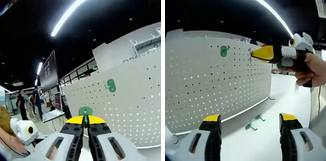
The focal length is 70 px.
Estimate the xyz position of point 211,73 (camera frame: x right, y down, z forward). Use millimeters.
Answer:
(-124, -26, 239)

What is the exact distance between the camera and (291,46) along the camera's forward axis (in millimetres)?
164

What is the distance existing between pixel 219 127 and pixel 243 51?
31.4 centimetres

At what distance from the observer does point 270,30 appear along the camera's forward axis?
267.4cm

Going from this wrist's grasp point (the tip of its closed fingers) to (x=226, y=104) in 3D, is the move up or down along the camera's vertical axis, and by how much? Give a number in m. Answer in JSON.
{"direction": "down", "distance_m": 0.052}

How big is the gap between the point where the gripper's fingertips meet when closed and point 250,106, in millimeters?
324

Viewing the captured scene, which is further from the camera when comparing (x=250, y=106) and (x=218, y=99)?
(x=250, y=106)

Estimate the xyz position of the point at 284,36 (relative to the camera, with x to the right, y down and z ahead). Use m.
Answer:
(2.219, -2.576, 3.040)

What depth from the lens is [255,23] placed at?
7.075 ft

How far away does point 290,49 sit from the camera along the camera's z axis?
114 millimetres

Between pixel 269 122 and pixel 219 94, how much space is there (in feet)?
0.849

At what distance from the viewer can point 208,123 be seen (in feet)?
0.246

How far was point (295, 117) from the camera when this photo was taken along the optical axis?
0.243 ft

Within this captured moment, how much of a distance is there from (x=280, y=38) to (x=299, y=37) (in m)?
4.550

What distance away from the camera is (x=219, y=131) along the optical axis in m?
0.076

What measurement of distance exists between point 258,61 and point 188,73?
355 mm

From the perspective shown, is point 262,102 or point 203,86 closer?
point 203,86

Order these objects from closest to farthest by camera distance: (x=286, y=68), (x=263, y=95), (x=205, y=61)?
(x=286, y=68)
(x=205, y=61)
(x=263, y=95)

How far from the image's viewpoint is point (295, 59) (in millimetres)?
123

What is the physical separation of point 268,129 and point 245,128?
97 mm

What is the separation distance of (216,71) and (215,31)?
3.061m

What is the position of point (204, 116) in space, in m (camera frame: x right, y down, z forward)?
(-0.175, 0.147, 0.230)

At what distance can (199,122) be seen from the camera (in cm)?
21.4

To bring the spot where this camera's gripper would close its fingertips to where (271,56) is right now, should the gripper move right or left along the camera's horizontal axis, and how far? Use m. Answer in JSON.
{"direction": "right", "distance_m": 0.048}

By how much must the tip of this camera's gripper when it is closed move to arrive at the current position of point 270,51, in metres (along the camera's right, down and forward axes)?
(0.046, -0.115, 0.009)

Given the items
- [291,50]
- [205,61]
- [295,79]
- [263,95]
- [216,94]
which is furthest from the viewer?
[295,79]

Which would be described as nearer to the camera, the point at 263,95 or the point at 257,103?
the point at 257,103
